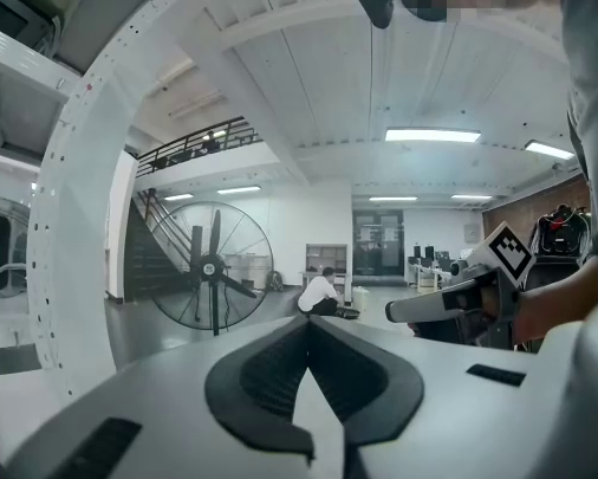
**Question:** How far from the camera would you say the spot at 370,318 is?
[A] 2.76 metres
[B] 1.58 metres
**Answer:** [A] 2.76 metres

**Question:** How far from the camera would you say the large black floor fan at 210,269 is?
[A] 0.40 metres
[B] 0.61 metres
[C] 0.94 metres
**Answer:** [C] 0.94 metres

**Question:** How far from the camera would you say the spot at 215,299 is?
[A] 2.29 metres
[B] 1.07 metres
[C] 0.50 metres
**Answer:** [B] 1.07 metres

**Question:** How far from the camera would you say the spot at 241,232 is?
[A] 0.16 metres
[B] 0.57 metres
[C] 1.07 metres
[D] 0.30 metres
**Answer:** [C] 1.07 metres

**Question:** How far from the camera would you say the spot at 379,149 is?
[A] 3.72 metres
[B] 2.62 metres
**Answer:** [B] 2.62 metres

